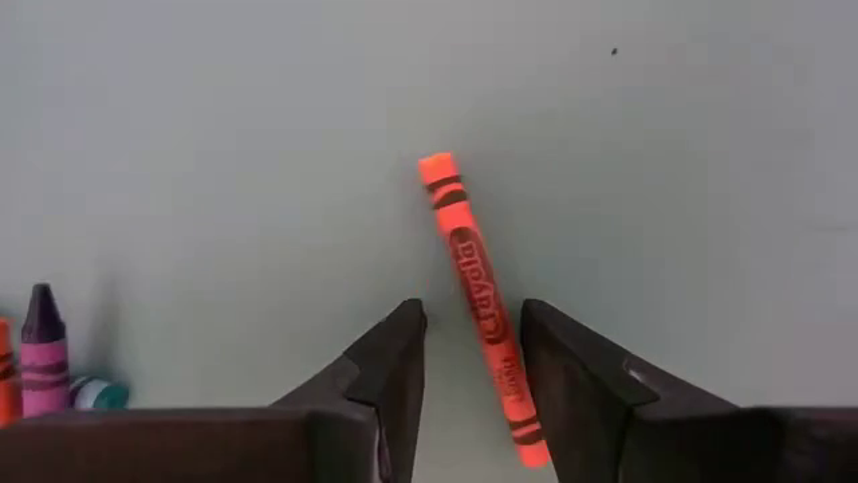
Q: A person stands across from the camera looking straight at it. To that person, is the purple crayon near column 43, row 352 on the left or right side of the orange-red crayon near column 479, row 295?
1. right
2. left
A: 1
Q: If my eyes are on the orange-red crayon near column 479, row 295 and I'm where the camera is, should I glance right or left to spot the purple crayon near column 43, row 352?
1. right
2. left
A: 2
